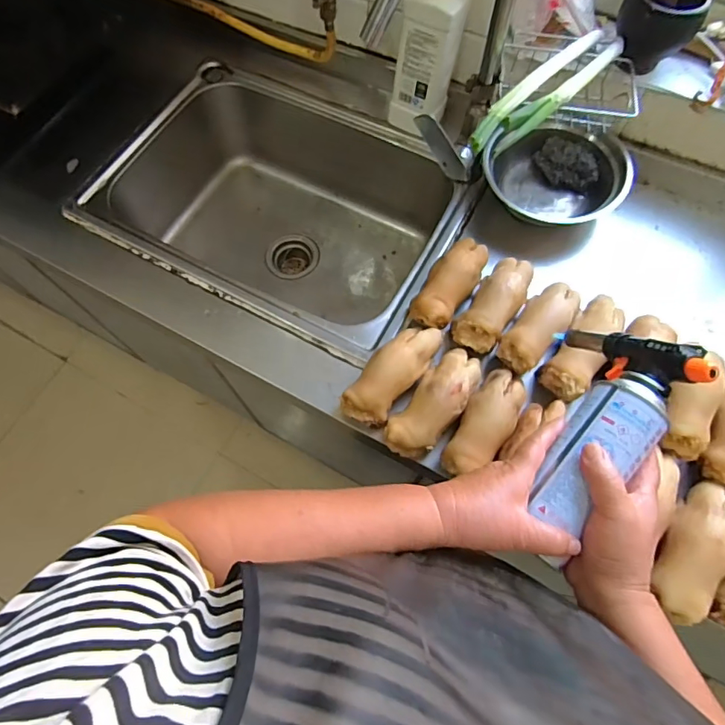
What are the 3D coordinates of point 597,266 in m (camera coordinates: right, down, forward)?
(0.381, -0.157, 0.811)

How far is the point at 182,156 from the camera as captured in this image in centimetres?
90.2

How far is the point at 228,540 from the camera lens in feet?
1.087

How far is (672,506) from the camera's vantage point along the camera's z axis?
0.572 meters

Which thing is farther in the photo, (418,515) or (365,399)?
(365,399)

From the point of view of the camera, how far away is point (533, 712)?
0.246 meters

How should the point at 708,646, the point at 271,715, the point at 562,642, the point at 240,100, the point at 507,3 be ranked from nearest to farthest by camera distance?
1. the point at 271,715
2. the point at 562,642
3. the point at 507,3
4. the point at 240,100
5. the point at 708,646

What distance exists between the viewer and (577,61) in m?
0.667

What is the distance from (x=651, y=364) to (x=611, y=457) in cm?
10.6

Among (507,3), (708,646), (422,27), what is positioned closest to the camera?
(507,3)

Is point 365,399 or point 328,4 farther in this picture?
point 328,4

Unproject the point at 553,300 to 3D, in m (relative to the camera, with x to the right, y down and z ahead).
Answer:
(0.246, -0.080, 0.642)

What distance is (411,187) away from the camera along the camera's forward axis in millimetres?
947

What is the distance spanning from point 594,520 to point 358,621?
0.231 metres

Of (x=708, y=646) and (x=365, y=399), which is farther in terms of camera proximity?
(x=708, y=646)

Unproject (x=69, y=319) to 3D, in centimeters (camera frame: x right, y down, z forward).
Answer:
(-86.0, -12.7, 138.9)

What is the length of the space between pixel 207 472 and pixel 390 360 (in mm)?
939

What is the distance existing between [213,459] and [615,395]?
116.1 centimetres

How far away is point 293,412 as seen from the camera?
1.201m

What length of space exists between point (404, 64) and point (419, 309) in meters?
0.390

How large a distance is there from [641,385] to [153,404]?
50.87 inches

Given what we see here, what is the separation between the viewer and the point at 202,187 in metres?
0.976

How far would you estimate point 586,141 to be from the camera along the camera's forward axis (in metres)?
0.761
